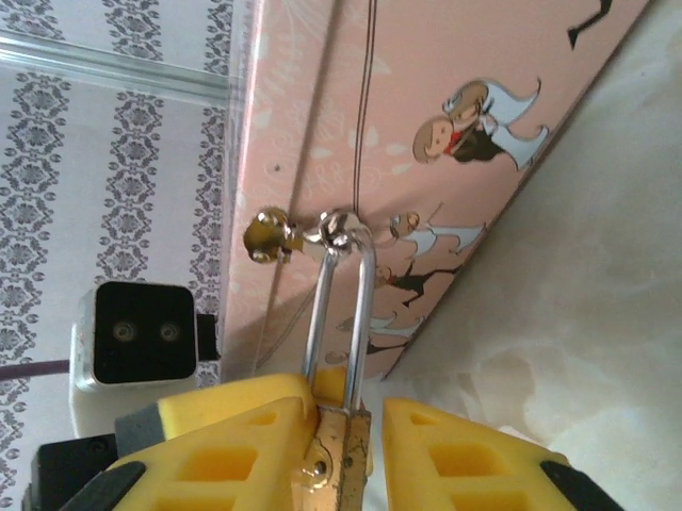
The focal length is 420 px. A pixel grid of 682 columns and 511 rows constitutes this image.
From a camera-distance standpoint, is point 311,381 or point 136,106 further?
point 136,106

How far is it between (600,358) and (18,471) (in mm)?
714

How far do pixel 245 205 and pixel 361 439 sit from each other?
0.221 feet

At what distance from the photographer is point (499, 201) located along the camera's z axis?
134 mm

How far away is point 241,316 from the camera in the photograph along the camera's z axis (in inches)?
6.05

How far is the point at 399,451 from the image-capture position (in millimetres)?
71

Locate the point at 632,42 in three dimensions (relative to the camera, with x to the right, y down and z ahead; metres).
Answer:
(0.075, -0.056, 0.106)

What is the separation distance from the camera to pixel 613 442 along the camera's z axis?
104mm

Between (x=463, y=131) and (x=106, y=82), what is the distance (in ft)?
2.397

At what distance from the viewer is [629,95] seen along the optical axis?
106 millimetres

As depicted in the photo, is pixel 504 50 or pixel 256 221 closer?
pixel 504 50

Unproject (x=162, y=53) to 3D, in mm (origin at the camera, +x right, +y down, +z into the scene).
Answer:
(-278, -322, 647)

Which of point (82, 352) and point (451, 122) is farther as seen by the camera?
point (82, 352)

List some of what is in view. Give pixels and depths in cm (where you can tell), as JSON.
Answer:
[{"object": "little brass knob", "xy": [268, 235], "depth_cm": 12.2}, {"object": "pale table", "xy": [597, 267], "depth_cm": 11.1}, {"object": "small silver ring", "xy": [341, 227]}]

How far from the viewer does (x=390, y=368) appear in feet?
0.707

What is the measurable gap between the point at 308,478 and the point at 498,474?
47mm

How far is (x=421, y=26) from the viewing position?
3.52 inches

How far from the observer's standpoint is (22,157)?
2.009 feet
